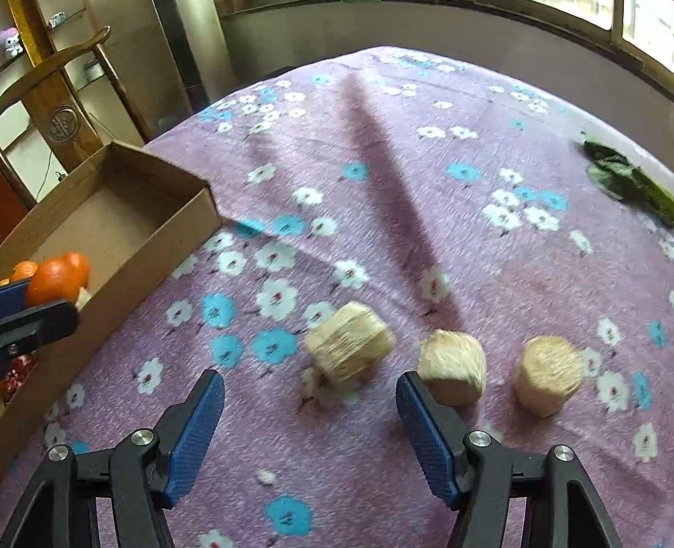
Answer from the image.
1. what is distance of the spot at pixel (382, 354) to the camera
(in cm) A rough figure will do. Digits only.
13
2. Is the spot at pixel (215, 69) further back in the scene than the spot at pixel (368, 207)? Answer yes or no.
yes
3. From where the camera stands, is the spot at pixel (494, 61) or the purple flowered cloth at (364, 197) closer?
purple flowered cloth at (364, 197)
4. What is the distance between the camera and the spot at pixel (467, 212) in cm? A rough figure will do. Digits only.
20
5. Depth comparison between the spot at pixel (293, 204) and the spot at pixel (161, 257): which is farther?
spot at pixel (293, 204)
